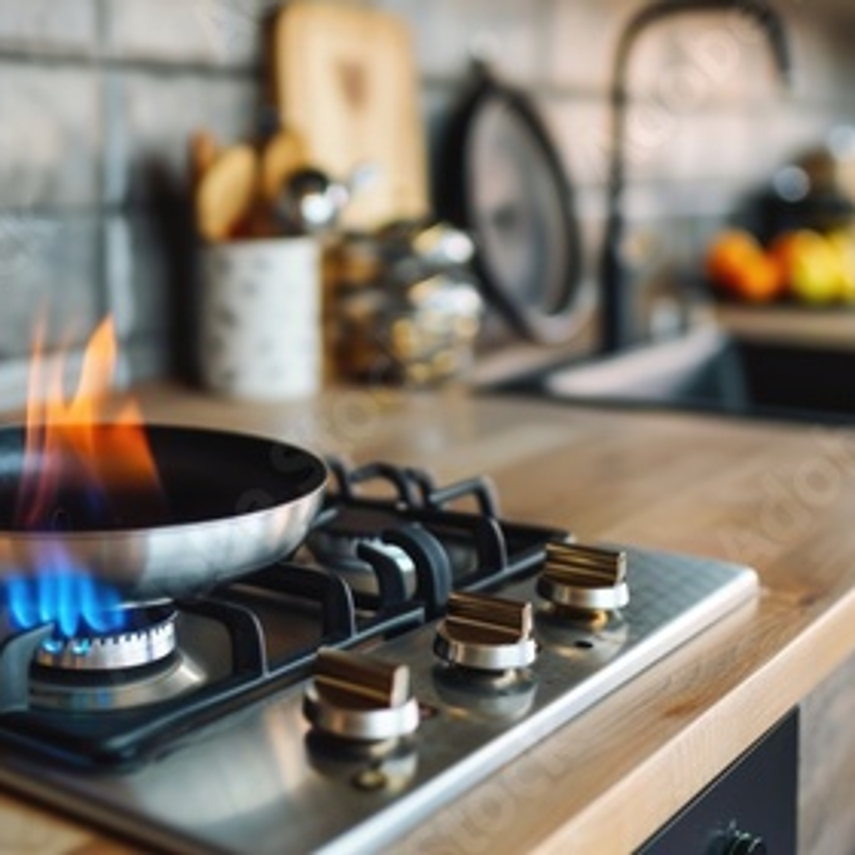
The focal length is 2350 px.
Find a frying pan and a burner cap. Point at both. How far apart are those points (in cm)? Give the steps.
Frying pan: at (96, 529), depth: about 132.0 cm
Burner cap: at (114, 645), depth: about 119.2 cm
Offset in the image plane: about 5.7 cm
Depth offset = 132.0 - 119.2 = 12.8 cm
Distance = sqrt(offset in the image plane^2 + depth offset^2) = sqrt(5.7^2 + 12.8^2) = 14.0 cm
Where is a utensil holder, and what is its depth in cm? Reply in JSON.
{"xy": [261, 319], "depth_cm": 197.3}
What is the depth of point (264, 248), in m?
1.954
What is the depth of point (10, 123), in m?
1.865
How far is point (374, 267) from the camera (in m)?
2.088
